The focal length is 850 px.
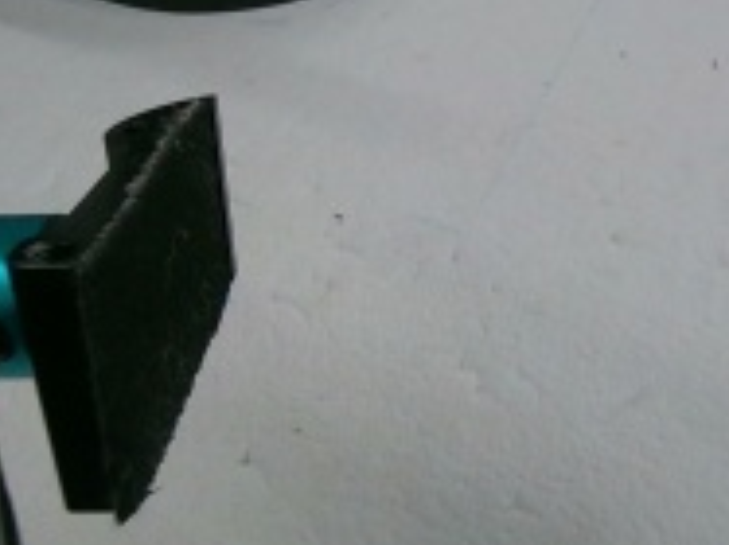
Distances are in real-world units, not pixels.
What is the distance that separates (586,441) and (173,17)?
0.603 feet

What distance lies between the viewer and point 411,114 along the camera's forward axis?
0.745 ft

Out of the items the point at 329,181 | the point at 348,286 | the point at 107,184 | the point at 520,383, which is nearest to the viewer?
the point at 107,184

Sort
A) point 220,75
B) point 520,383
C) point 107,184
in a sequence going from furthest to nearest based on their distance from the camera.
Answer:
1. point 220,75
2. point 520,383
3. point 107,184

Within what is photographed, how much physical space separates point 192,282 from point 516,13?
182mm

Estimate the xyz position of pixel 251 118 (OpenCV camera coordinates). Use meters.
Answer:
(-0.030, -0.043, 0.233)

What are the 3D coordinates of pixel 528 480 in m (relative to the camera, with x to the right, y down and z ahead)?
(0.031, 0.039, 0.162)

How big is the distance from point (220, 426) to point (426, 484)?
4.4cm

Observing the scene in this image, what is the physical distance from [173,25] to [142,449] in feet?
0.668

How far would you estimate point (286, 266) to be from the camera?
0.200 meters

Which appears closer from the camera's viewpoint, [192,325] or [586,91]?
[192,325]

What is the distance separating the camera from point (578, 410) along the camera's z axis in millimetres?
169

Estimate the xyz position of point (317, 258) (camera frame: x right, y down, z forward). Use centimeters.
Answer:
(-1.0, -0.4, 20.0)

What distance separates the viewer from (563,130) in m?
0.218

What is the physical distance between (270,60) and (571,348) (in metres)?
0.127

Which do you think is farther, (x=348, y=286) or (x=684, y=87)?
(x=684, y=87)

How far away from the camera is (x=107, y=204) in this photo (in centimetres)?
8.6

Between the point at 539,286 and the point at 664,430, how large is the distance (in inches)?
1.64

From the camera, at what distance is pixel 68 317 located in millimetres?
76

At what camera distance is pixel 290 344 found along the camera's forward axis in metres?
0.186

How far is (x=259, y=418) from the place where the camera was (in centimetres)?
17.7

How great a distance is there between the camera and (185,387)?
0.322 feet

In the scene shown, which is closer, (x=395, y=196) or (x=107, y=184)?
(x=107, y=184)
